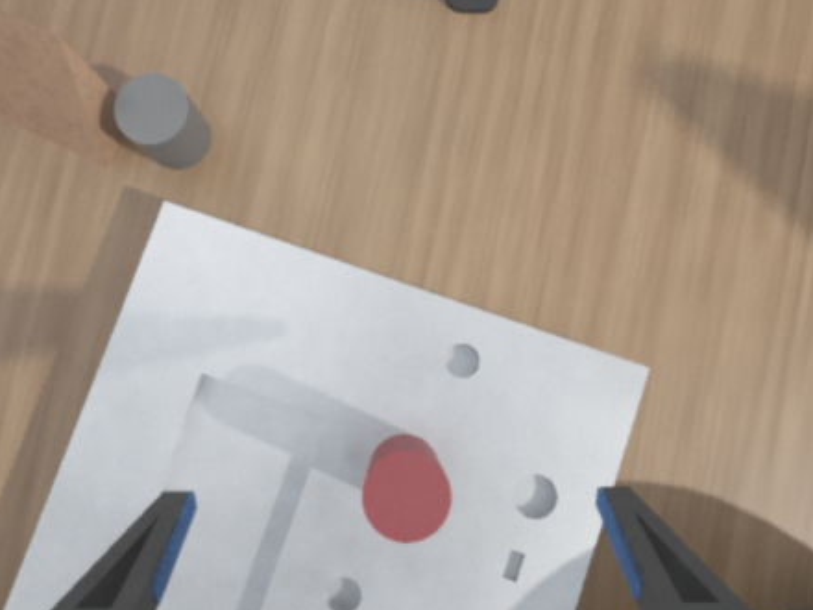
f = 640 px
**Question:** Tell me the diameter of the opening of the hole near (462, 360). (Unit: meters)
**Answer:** 0.010m

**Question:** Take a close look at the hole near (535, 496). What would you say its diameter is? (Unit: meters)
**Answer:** 0.013m

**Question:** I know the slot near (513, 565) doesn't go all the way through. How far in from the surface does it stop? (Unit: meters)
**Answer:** 0.003m

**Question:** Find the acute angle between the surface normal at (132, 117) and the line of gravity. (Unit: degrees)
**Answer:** 0°

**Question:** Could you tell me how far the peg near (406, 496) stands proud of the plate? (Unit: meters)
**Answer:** 0.040m

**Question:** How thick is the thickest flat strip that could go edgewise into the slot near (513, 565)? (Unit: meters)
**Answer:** 0.004m

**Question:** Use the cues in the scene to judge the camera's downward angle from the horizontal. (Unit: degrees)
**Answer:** 84°

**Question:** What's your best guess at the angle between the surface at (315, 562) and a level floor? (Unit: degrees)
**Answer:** 0°

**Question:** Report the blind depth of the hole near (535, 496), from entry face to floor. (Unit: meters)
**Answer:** 0.005m

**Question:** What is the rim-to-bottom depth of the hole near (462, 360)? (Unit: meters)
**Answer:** 0.007m

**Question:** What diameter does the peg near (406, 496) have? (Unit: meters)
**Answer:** 0.021m

